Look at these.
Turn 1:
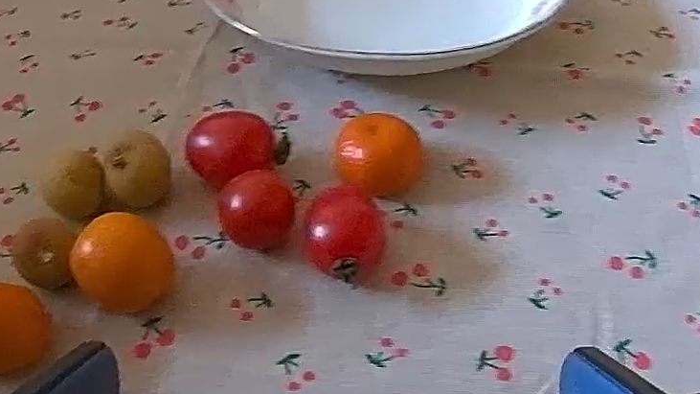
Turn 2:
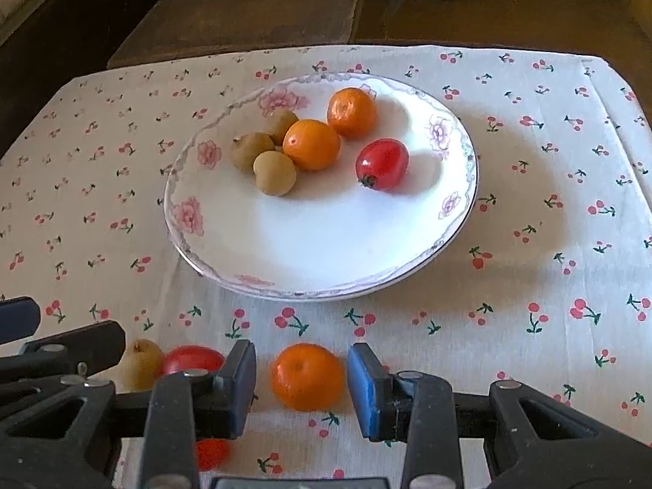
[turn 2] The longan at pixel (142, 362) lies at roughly 21.6 cm from the camera.
